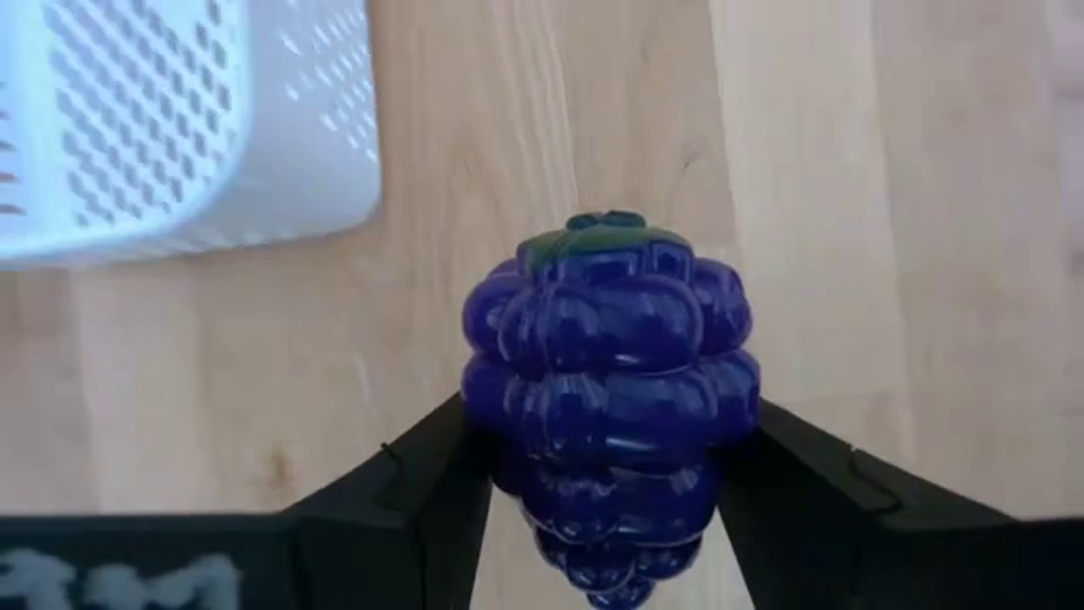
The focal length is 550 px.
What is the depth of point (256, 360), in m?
0.186
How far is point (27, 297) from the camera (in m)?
0.195
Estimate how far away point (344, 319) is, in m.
0.182
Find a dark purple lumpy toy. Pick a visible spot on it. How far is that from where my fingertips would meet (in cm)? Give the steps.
Where the fingertips would meet: pixel (596, 399), depth ≈ 10.9 cm
Dark purple lumpy toy: pixel (612, 375), depth ≈ 8.0 cm
Forward = object depth − fingertip depth = 8.0 − 10.9 = -2.9 cm
Right of the fingertips ≈ 0.0 cm
Down from the fingertips ≈ -0.8 cm
Distance = √(forward² + right² + down²) = √((-2.9)² + 0.0² + (-0.8)²) = 3.0 cm
